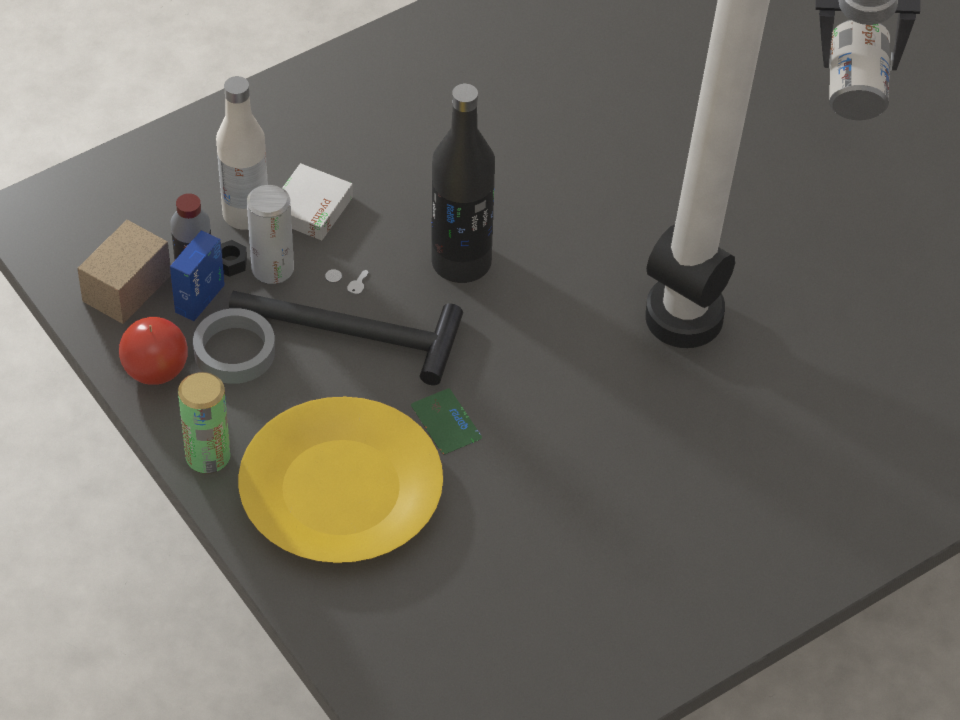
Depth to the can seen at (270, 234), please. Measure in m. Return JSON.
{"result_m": 3.24}
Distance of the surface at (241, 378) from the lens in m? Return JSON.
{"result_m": 3.21}
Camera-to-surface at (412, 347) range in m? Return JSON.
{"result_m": 3.24}
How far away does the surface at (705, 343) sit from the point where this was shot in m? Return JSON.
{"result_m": 3.26}
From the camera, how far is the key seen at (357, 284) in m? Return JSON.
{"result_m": 3.31}
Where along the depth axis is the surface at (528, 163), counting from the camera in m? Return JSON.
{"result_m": 3.45}
